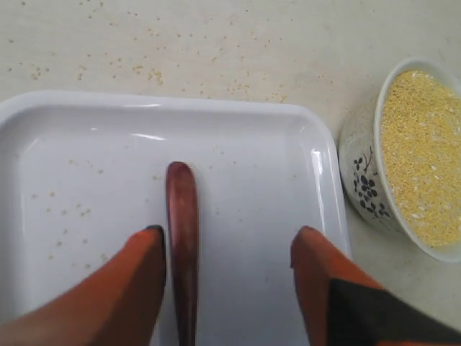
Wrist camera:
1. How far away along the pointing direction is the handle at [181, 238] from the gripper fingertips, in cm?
4.0 cm
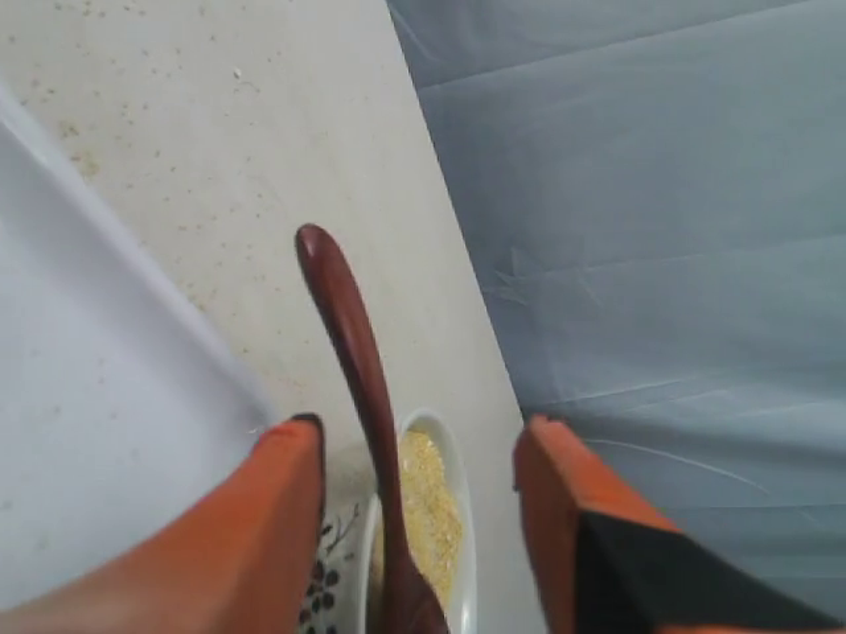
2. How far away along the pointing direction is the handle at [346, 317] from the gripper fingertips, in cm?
4.6 cm
